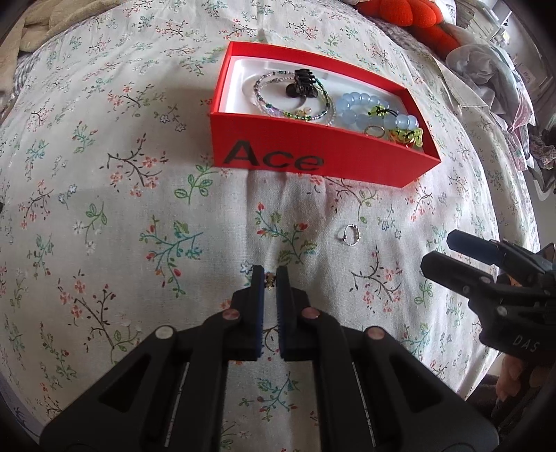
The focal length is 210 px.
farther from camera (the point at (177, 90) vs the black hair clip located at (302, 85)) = The point at (177, 90)
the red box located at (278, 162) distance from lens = 5.9 in
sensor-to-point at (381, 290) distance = 5.7 in
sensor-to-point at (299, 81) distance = 5.2 in
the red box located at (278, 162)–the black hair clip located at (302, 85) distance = 2.4 in
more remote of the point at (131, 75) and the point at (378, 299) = The point at (131, 75)
